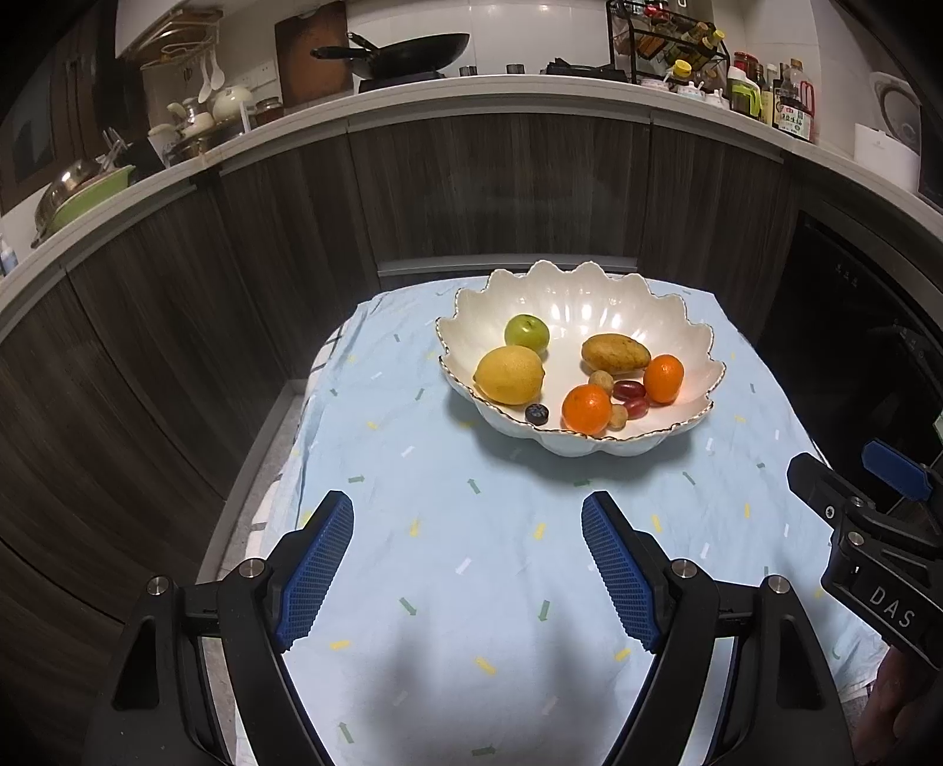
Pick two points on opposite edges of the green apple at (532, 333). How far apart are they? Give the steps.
Real span ≈ 4.7 cm
Edges: (506, 326), (549, 338)
Span in the image = √((549 − 506)² + (338 − 326)²) = 45 px
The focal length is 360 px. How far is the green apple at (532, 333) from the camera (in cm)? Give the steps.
Distance from the camera = focal length × real span ÷ span in the image = 360 × 4.7 ÷ 45 = 37.6 cm
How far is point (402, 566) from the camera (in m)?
0.24
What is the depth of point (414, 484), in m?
0.30
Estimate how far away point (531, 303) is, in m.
0.42
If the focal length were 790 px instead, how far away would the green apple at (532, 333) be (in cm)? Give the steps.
Distance from the camera = focal length × real span ÷ span in the image = 790 × 4.7 ÷ 45 = 82.5 cm
